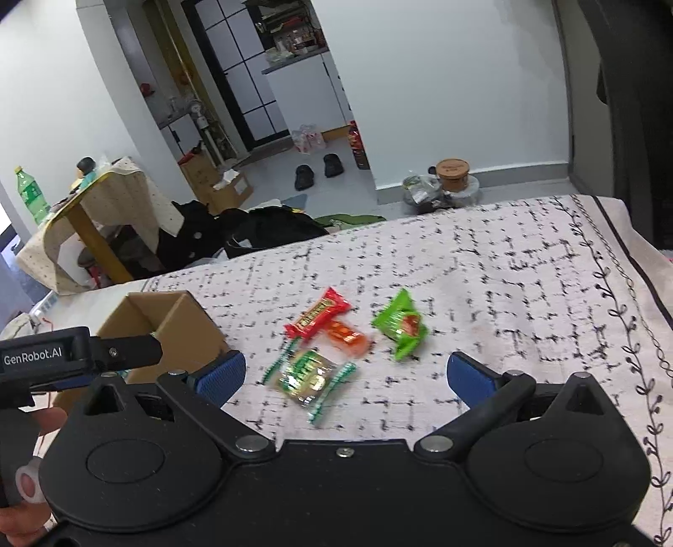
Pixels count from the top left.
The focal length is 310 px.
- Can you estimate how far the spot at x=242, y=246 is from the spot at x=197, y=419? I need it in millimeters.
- 1084 mm
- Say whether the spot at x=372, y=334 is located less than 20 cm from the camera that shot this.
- no
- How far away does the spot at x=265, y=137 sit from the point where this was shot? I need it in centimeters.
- 302.4 cm
